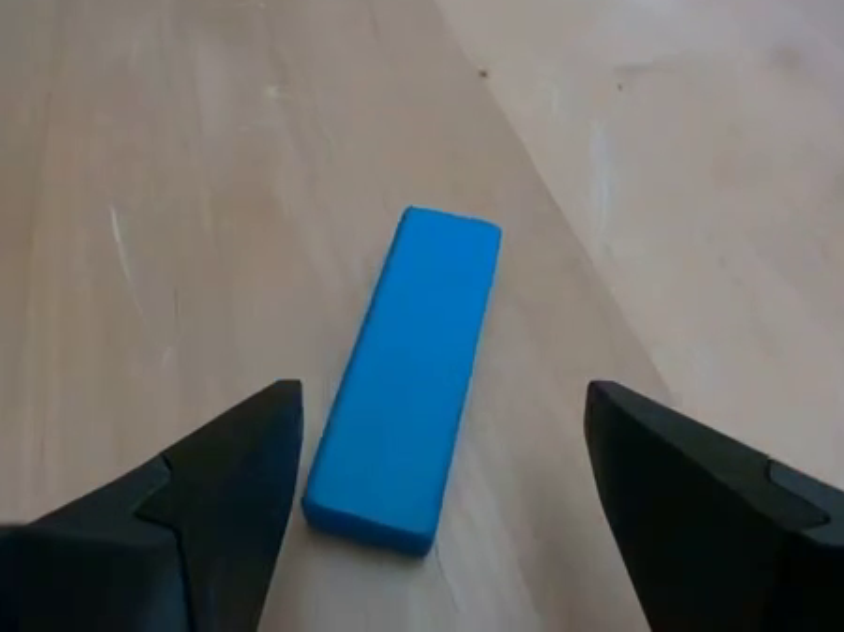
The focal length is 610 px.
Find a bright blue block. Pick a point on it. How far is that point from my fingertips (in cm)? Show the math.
Where the fingertips would meet: pixel (444, 402), depth ≈ 10.9 cm
Bright blue block: pixel (406, 374), depth ≈ 12.4 cm
Ahead = object depth - fingertip depth = 12.4 - 10.9 = 1.5 cm
Right of the fingertips ≈ -0.6 cm
Down from the fingertips ≈ -0.3 cm
Total distance = sqrt(ahead^2 + right^2 + down^2) = sqrt(1.5^2 + (-0.6)^2 + (-0.3)^2) = 1.6 cm
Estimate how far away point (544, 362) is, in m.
0.141
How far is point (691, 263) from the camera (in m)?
0.160
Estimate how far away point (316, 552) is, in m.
0.115
